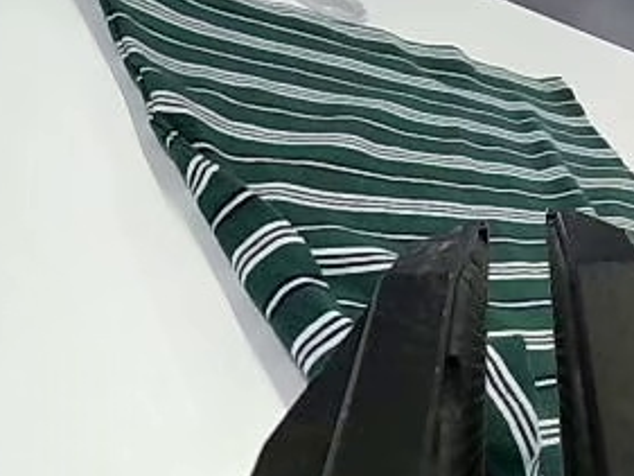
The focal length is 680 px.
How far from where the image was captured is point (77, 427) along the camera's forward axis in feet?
0.602

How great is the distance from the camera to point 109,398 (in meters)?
0.192

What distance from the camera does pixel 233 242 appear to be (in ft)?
0.779

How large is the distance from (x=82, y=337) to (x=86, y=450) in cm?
3.4

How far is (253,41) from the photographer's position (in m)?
0.349

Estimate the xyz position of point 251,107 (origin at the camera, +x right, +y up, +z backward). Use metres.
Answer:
(-0.027, 0.057, -0.304)

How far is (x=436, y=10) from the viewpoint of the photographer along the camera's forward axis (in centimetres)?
51.9

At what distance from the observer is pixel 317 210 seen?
268 millimetres

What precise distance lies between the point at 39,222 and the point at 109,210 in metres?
0.021

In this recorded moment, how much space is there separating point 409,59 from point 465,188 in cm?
12.5

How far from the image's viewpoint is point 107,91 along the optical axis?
0.286 metres

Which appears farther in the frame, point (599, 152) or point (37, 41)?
point (599, 152)

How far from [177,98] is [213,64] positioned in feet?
0.141

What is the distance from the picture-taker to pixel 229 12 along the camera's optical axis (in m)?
0.356

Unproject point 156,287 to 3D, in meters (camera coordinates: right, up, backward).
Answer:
(-0.047, -0.015, -0.223)

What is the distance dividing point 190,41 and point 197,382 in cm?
17.7

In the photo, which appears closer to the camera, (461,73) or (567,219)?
(567,219)

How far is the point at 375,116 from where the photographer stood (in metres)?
0.350

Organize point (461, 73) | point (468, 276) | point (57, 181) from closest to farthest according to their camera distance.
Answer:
1. point (468, 276)
2. point (57, 181)
3. point (461, 73)

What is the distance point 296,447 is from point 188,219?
0.190m

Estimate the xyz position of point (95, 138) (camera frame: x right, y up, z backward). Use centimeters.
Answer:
(-7.7, 3.6, -26.3)

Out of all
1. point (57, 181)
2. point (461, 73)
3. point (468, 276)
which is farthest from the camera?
point (461, 73)
